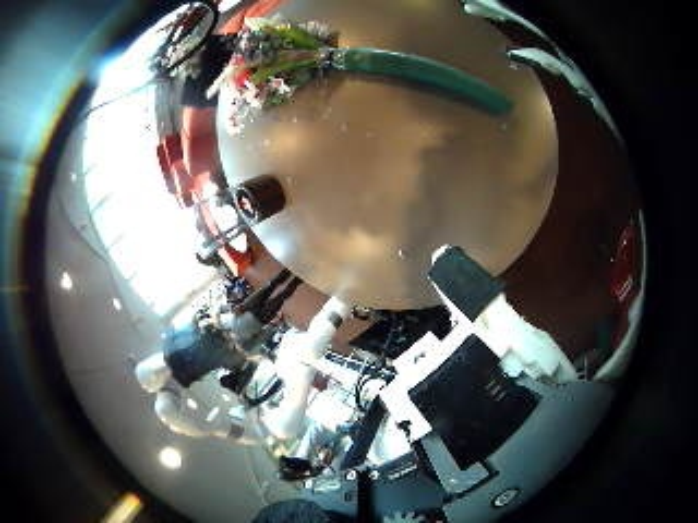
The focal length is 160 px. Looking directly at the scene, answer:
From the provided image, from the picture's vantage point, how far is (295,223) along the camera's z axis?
1.531 feet

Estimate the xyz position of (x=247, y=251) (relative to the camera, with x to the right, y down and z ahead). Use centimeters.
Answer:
(-186.5, -11.4, 293.1)

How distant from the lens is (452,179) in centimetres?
20.7

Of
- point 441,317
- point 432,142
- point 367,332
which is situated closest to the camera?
point 432,142

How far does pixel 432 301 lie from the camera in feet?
1.20

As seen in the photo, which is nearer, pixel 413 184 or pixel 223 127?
pixel 413 184

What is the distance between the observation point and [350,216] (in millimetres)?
354

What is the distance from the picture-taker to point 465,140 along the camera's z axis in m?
0.16

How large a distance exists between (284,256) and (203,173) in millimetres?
1709

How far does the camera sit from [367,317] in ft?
2.32

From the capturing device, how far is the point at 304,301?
116.06 inches

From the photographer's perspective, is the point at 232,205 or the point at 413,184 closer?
the point at 413,184

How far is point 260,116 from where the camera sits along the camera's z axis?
0.972 feet

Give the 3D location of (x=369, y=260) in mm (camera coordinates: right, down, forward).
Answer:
(65, 7, 400)

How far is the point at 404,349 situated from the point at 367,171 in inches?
20.23

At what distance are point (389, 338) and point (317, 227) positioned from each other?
0.39m

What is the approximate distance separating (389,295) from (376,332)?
0.29m

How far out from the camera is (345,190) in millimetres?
321

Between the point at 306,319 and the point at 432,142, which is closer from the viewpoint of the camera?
the point at 432,142

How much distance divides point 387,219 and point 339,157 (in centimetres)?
15.0

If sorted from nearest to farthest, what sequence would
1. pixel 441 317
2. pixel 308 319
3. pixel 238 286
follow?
pixel 441 317 < pixel 308 319 < pixel 238 286

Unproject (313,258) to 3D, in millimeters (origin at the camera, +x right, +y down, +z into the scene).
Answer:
(-98, 2, 525)

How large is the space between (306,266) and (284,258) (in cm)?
11.9
